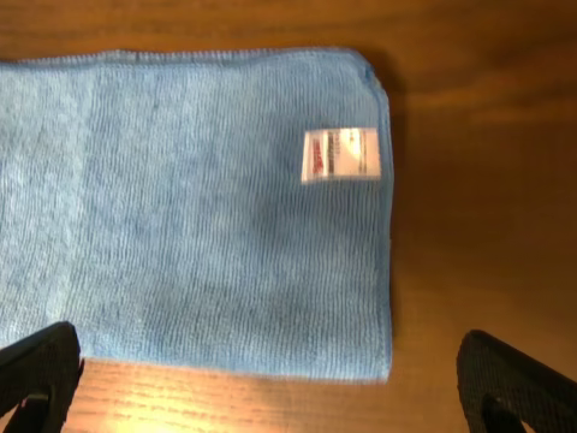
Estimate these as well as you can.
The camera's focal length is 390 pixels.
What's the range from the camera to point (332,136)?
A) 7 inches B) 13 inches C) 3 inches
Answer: A)
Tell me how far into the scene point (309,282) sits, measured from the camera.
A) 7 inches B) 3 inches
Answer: A)
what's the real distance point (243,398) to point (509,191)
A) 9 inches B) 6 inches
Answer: B)
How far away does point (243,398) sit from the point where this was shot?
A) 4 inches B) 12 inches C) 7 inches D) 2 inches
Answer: C)
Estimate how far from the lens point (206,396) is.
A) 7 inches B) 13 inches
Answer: A)
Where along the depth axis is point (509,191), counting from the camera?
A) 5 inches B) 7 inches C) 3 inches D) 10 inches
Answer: B)
